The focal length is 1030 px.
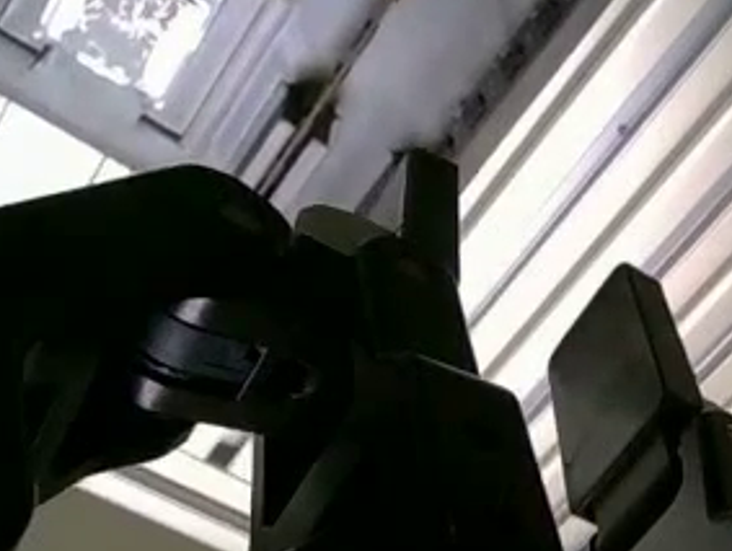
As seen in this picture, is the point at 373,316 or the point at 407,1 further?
the point at 407,1

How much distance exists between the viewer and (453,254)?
12.4cm

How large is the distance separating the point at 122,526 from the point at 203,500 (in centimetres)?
3.3

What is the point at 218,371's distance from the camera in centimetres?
10.1

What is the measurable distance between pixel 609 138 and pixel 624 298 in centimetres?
17.1

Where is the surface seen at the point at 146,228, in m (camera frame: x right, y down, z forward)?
(-0.021, -0.004, 0.101)

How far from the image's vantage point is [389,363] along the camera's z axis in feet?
0.321

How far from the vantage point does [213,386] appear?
0.101 meters

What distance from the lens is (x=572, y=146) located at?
0.999 feet

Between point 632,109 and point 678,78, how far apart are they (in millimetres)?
16

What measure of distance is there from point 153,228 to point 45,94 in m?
0.214

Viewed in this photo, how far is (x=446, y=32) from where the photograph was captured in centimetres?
28.4

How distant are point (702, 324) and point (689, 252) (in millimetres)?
28

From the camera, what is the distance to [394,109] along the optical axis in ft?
0.970

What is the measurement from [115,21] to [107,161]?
0.166ft

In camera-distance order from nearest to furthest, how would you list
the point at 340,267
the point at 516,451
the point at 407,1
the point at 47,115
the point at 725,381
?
the point at 516,451 → the point at 340,267 → the point at 407,1 → the point at 47,115 → the point at 725,381

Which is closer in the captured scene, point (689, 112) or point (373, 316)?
point (373, 316)

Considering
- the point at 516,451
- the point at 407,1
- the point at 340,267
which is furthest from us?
the point at 407,1

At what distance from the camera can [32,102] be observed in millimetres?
301

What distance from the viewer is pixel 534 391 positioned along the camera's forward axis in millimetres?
350

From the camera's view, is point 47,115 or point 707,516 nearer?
point 707,516

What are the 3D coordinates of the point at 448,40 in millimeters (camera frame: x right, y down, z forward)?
(23, -65, 285)

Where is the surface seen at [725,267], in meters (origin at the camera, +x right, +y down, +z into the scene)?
(0.117, -0.003, 0.322)
